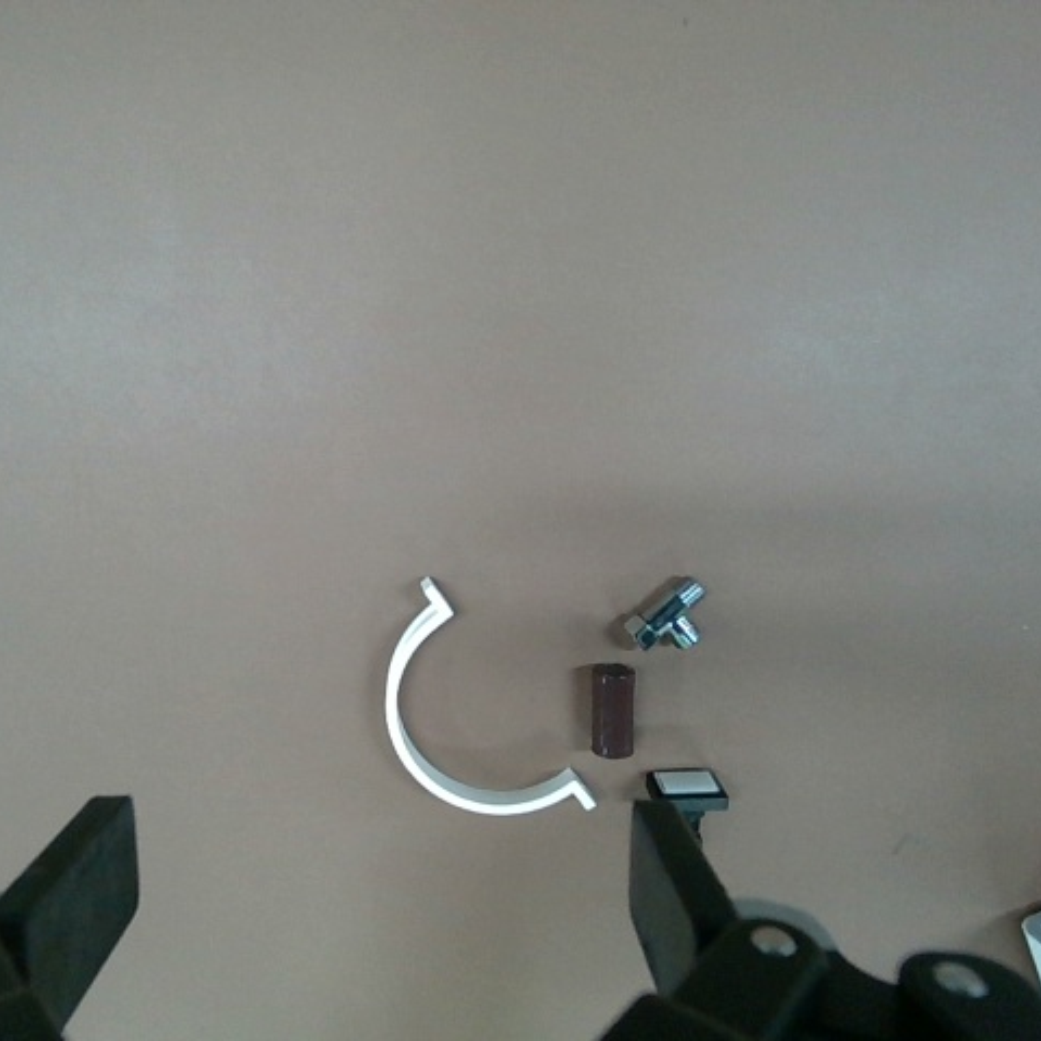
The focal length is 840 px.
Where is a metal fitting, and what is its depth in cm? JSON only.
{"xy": [662, 619], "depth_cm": 57.5}
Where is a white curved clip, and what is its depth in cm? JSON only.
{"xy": [567, 786], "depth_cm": 59.4}
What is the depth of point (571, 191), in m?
0.552
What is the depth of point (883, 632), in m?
0.603
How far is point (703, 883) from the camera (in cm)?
12.1
